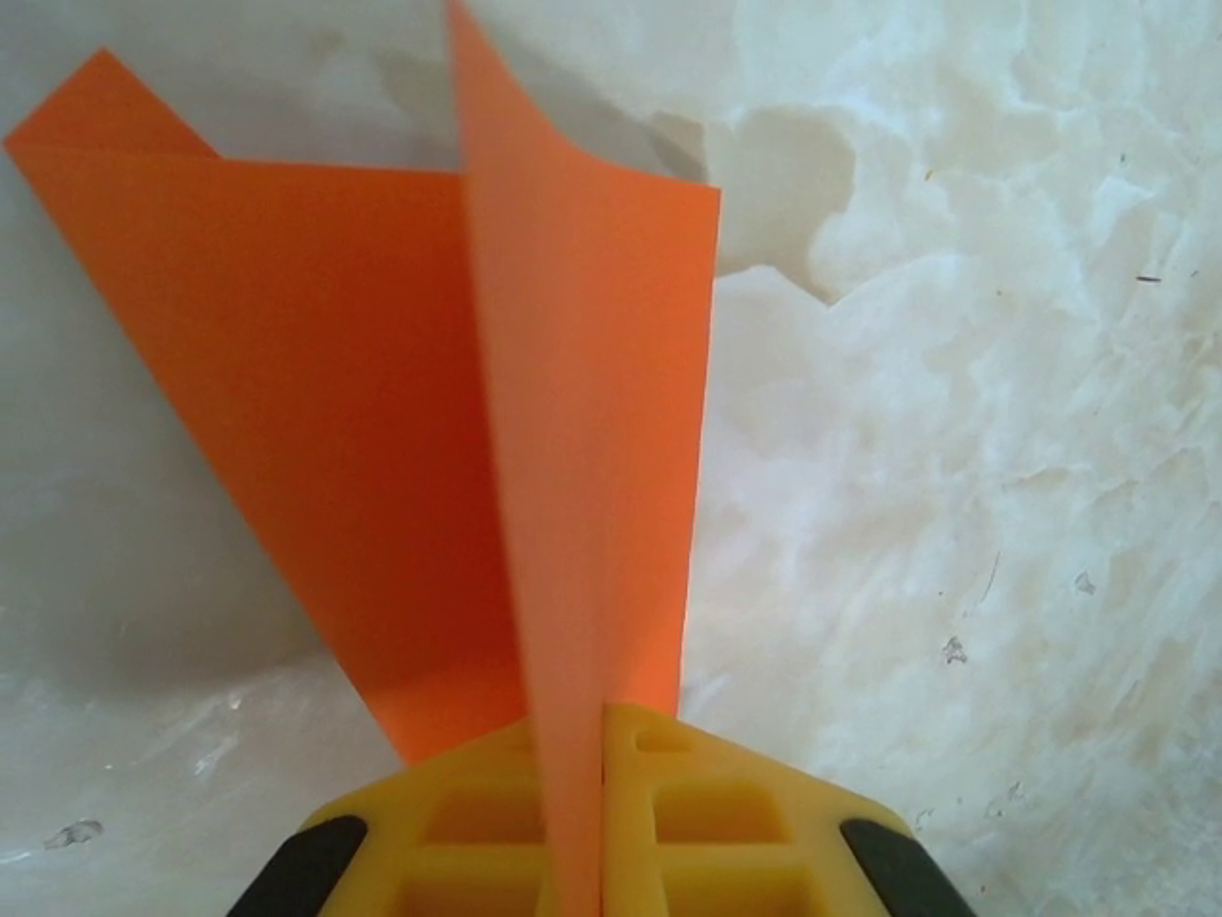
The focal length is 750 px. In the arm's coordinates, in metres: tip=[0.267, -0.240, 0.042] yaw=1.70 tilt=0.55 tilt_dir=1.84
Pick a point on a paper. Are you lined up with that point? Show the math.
Paper: pixel (434, 373)
Spot straight below the gripper: (515, 635)
Offset right in the picture ~ -0.009 m
Offset up in the picture ~ 0.042 m
Picture right, in the arm's axes = (cos(yaw), sin(yaw)) = (cos(1.70), sin(1.70)) = (-0.129, 0.992)
Picture up, in the arm's axes = (-sin(yaw), cos(yaw)) = (-0.992, -0.129)
Move = offset right * picture right + offset up * picture up = -0.009 * (-0.129, 0.992) + 0.042 * (-0.992, -0.129) = (-0.041, -0.014) m
New position = tip + move = (0.267, -0.240) + (-0.041, -0.014) = (0.226, -0.254) m
Length of the move = sqrt((-0.041)**2 + (-0.014)**2) = 0.043 m
Lined up (within 0.02 m)? 0.043 >= 0.02, so no
